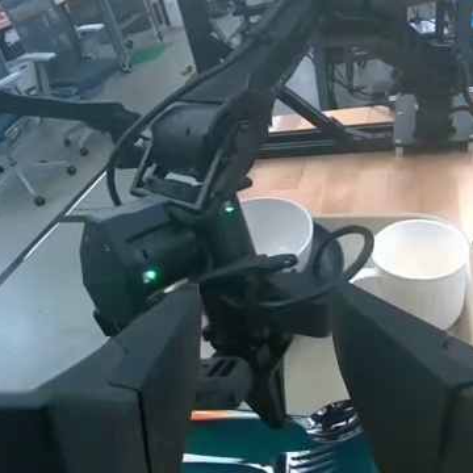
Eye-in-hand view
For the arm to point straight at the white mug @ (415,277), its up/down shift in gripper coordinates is 11 centimetres down.
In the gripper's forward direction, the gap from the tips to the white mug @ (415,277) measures 24 centimetres.
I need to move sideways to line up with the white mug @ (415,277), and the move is 16 centimetres right.
